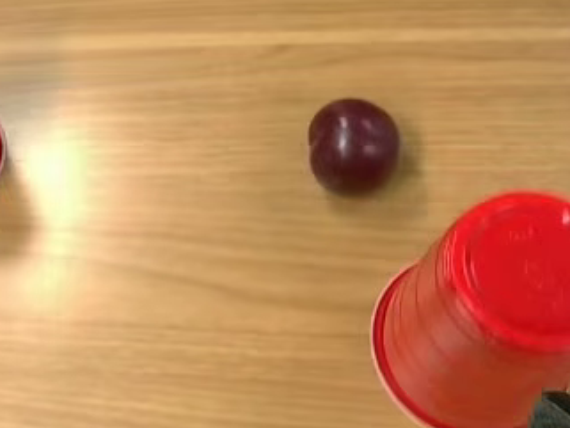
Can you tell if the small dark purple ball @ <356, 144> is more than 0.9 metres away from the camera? no
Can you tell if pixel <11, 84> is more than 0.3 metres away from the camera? yes
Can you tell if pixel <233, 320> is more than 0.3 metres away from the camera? yes
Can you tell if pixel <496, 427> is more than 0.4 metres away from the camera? no
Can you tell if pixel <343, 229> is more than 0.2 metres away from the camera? yes
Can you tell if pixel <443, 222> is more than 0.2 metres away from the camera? yes
